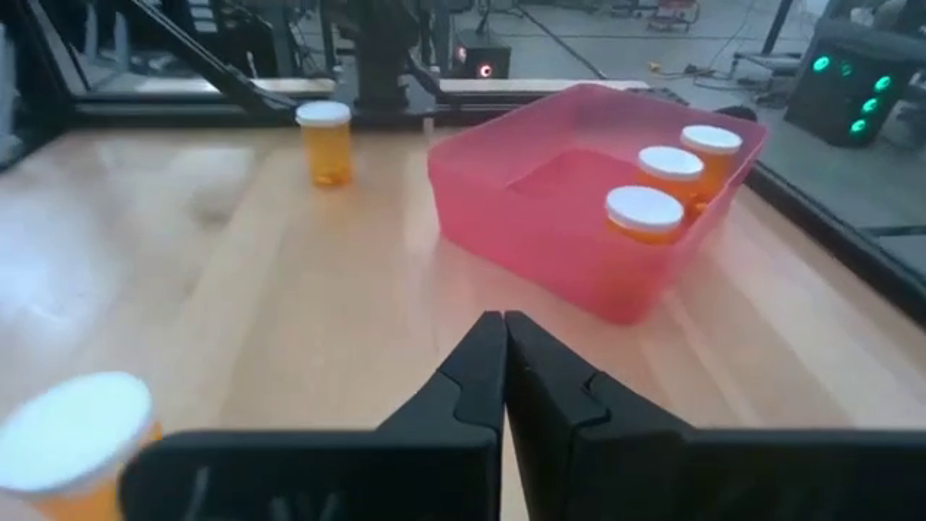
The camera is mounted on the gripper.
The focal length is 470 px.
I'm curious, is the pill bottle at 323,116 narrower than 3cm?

No.

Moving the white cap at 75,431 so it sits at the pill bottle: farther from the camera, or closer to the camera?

Farther.

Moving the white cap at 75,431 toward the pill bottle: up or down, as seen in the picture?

Up.

